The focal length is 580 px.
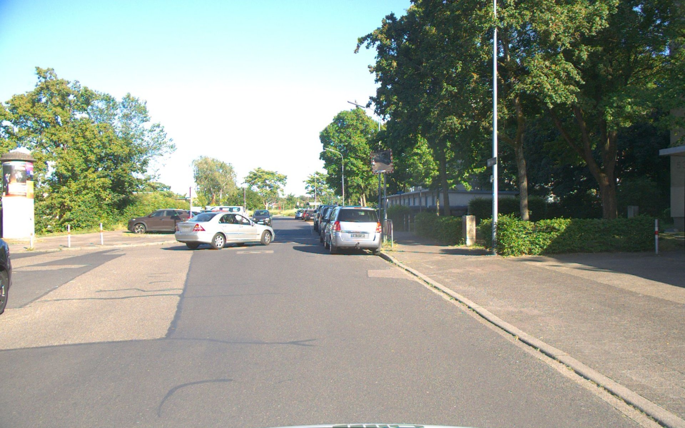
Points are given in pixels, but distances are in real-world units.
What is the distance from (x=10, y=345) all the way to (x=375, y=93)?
1654 cm

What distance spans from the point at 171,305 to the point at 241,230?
15121 millimetres

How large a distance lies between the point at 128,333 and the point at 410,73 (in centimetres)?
1585

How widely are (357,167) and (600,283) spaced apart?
2571 inches

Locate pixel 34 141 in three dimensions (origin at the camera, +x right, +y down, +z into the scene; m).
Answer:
(-19.92, -4.20, 36.53)

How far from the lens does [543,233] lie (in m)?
16.6

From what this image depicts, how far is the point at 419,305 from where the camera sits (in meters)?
8.52

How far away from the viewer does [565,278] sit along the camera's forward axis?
35.4ft

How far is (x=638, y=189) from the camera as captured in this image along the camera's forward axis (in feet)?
153

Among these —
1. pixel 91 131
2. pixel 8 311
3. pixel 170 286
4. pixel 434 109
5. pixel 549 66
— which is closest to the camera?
pixel 8 311

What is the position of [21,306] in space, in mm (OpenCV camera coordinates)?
(-4945, 1383, 8724)

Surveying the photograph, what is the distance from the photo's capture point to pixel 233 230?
23.1 metres

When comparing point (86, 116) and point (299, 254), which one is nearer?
point (299, 254)

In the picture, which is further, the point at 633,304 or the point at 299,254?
the point at 299,254

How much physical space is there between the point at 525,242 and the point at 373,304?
30.5 feet

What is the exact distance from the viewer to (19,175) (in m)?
27.9

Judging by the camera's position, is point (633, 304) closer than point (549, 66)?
Yes

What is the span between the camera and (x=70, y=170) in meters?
36.4

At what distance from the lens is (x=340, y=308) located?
8295 mm

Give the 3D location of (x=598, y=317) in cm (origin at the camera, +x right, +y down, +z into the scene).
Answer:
(327, 133, 751)

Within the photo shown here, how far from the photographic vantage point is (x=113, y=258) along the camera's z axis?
55.8 ft

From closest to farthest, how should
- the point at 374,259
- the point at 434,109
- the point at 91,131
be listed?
1. the point at 374,259
2. the point at 434,109
3. the point at 91,131

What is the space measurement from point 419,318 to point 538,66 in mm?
11440
